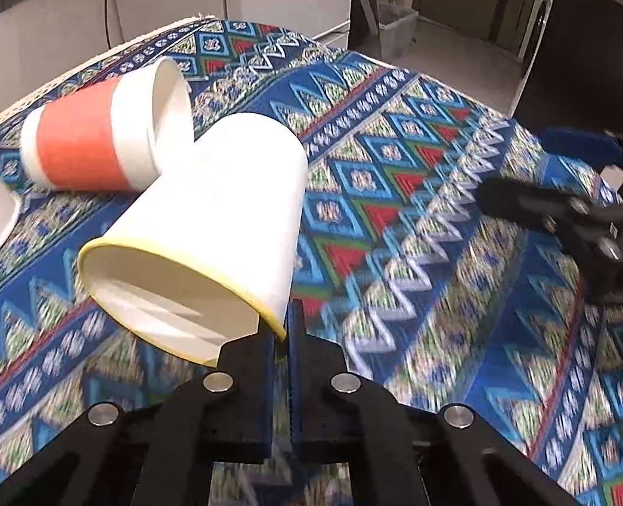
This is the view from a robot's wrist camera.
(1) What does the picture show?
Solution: A black gripper holds a white paper cup by its rim above a patterned cloth, with another cup lying on its side behind it.
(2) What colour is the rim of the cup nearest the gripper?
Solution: Yellow
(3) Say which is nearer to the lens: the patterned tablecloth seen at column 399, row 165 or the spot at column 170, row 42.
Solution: The patterned tablecloth seen at column 399, row 165
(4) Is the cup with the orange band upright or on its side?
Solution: It is lying on its side.
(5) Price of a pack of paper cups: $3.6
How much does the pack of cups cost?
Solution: $3.6
